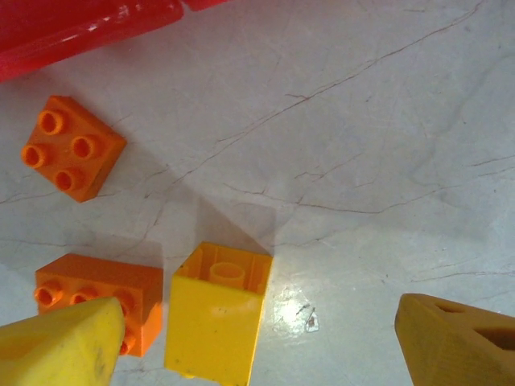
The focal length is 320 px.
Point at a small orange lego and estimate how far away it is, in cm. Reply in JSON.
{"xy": [71, 147], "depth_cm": 12.0}
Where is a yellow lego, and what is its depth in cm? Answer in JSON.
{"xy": [215, 314], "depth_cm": 10.5}
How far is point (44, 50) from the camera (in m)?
0.096
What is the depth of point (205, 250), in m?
0.129
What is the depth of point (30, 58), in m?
0.098
